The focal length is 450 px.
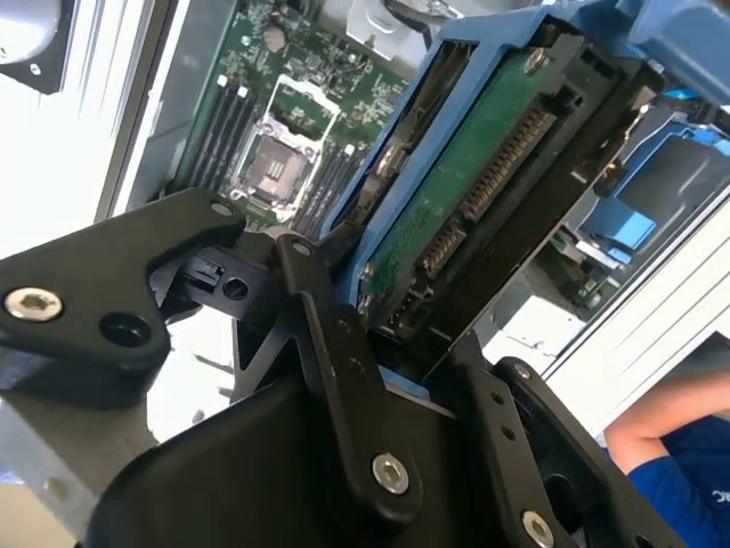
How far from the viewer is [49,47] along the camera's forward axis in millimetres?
448

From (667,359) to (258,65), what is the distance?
47.8 centimetres

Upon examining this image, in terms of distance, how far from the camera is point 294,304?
0.313 feet

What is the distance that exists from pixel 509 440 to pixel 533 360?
0.358 meters

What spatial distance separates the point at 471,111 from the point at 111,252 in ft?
0.291

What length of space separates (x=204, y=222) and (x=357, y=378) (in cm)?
5.0

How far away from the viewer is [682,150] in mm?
382

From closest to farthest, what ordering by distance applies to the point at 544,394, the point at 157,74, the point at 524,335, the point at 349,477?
the point at 349,477 < the point at 544,394 < the point at 157,74 < the point at 524,335

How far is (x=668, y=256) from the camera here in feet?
1.197

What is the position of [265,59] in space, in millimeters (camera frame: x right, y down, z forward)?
(-95, -206, 438)

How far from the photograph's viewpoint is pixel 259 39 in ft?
1.413

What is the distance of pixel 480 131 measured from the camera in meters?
0.106

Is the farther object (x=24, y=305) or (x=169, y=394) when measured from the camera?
(x=169, y=394)

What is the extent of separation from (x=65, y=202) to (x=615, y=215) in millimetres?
588

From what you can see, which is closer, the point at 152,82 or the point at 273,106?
the point at 152,82

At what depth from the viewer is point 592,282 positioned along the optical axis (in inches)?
16.19

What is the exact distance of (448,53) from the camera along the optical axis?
0.157 meters

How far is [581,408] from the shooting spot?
45.0 centimetres

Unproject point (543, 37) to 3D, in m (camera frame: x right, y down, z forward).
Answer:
(0.040, -0.052, 0.098)

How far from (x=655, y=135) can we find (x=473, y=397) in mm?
372

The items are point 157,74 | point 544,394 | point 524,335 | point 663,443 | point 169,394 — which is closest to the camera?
point 544,394

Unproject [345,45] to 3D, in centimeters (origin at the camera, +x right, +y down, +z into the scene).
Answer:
(-1.7, -21.6, 42.9)

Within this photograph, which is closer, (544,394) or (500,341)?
(544,394)
